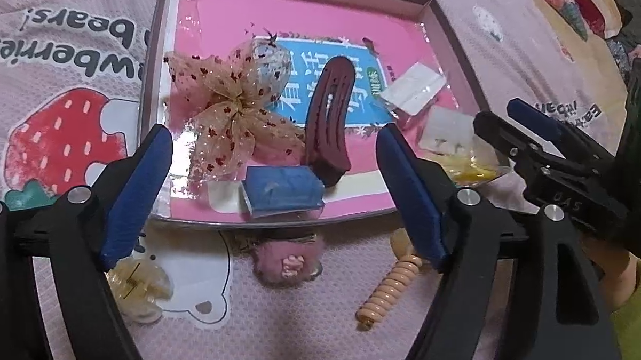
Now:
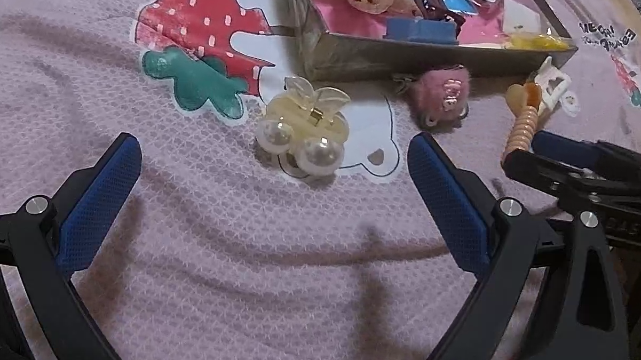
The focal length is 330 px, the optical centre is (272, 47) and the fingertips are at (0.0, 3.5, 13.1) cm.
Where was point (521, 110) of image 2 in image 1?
[402, 259]
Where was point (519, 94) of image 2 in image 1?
[405, 241]
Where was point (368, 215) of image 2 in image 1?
[186, 355]
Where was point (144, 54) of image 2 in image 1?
[6, 193]
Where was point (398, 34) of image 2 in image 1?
[253, 192]
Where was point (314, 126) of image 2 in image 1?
[128, 293]
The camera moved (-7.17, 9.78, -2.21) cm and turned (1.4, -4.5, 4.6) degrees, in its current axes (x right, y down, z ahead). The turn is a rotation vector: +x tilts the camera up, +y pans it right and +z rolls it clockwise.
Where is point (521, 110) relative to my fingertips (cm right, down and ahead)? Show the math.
In image 1: (402, 259)
Lens distortion: too large to triangulate
Depth ~ 19.4 cm
Right of the camera ~ 19.0 cm
Down from the camera ~ 4.8 cm
Offset = (right, down, depth) - fingertips = (19.0, 4.8, 19.4) - (0.0, 3.5, 13.1) = (19.0, 1.3, 6.3) cm
Would the fingertips close on that exact spot? no
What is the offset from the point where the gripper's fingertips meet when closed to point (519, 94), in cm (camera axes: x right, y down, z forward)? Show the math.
In image 1: (405, 241)
Lens distortion: too large to triangulate
Depth ~ 20.3 cm
Right of the camera ~ 19.4 cm
Down from the camera ~ 3.6 cm
Offset = (right, down, depth) - fingertips = (19.4, 3.6, 20.3) - (0.0, 3.5, 13.1) = (19.4, 0.1, 7.2) cm
Would the fingertips close on that exact spot? no
